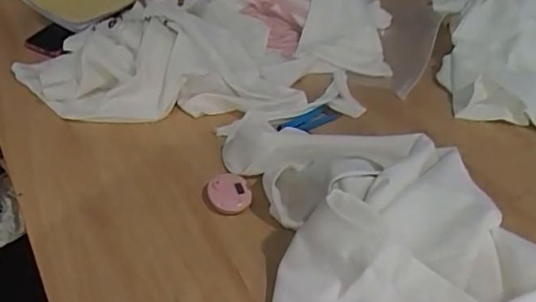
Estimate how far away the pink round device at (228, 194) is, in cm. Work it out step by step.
Edge pixels: (205, 193), (252, 193)
Real size ≈ 5.5 cm
Size in the image = 252 − 205 = 47 px
Focal length ≈ 490 px
Distance = focal length × real size ÷ size in the image = 490 × 5.5 ÷ 47 = 57.3 cm
